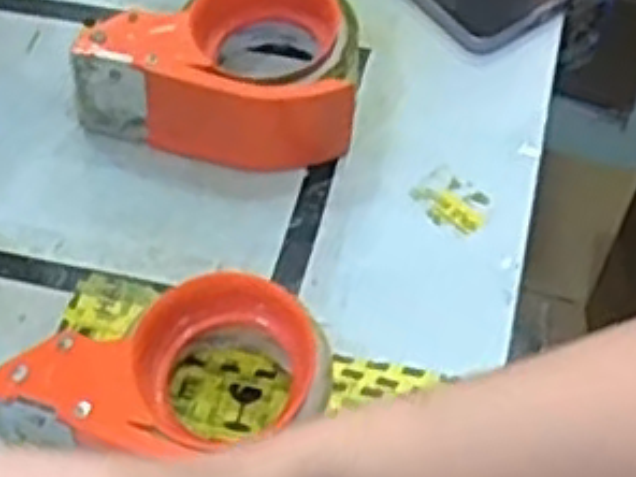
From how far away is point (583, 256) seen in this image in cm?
146.3

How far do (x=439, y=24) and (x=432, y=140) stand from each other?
0.283ft

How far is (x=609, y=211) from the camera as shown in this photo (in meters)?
1.44

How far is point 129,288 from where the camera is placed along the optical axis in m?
0.59

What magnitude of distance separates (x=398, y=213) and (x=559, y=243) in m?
0.88

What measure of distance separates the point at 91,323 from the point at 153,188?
3.26 inches

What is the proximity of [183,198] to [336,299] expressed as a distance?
9.7 centimetres

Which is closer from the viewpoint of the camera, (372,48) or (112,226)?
(112,226)

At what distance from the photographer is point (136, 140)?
2.102ft

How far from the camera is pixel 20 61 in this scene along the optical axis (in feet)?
2.22

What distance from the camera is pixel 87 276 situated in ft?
1.96

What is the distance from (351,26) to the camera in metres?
0.63

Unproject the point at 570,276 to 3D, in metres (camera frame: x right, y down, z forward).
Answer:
(0.301, 0.044, 1.465)

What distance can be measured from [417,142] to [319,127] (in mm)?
54

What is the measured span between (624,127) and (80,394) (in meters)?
1.29

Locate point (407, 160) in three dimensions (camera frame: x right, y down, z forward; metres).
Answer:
(0.046, -0.041, 0.633)

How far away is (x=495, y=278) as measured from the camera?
60.3cm

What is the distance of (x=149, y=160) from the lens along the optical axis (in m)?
0.64

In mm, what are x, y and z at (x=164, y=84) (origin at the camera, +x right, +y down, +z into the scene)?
(-79, -79, 613)
